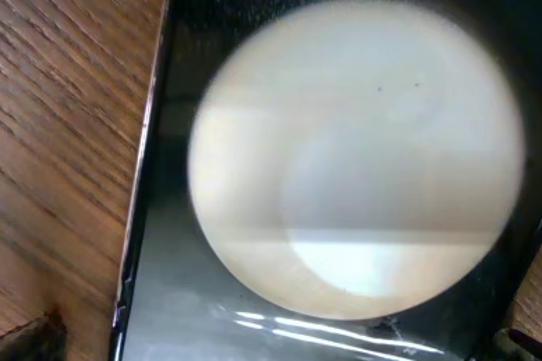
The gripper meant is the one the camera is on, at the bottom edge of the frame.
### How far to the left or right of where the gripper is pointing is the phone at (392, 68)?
18 millimetres to the right

